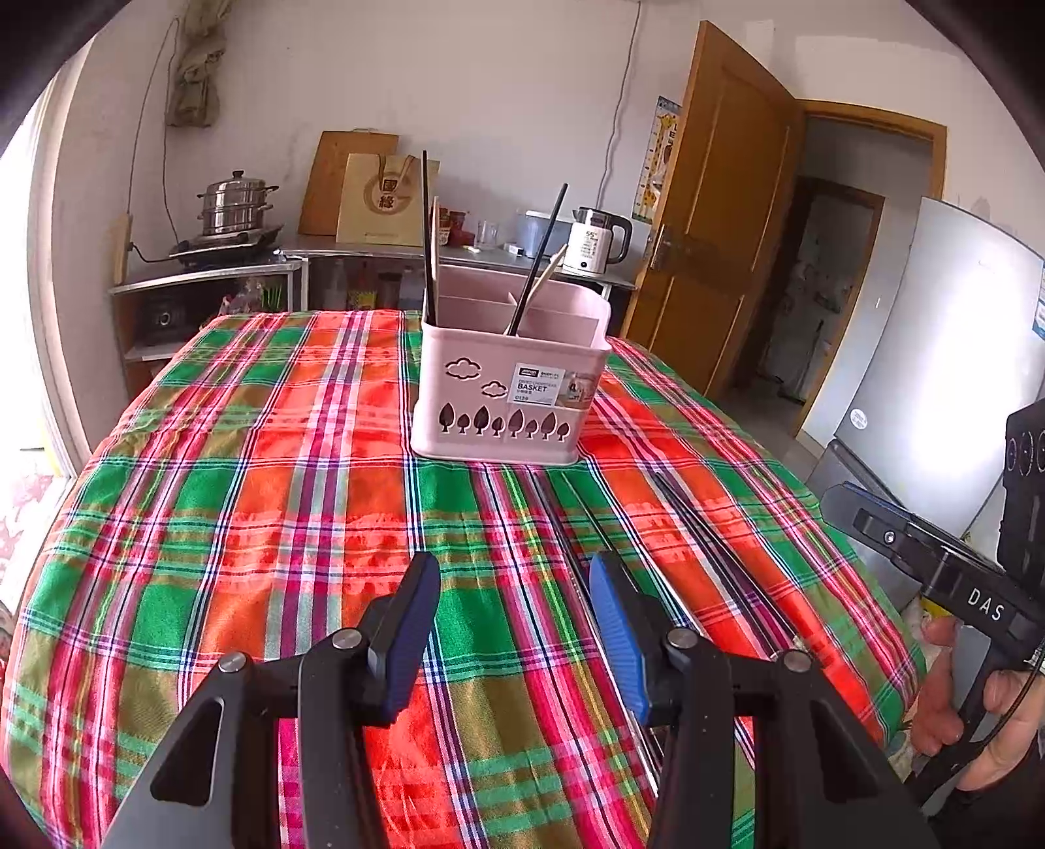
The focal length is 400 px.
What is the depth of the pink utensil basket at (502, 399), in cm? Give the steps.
Real size ≈ 13.7 cm
Edges: (421, 360), (599, 378)
Size in the image = √((599 − 421)² + (378 − 360)²) = 179 px
Distance from the camera = focal length × real size ÷ size in the image = 400 × 13.7 ÷ 179 = 30.6 cm
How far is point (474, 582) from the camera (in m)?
0.233
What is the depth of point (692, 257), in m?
1.317
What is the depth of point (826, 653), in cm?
21.6
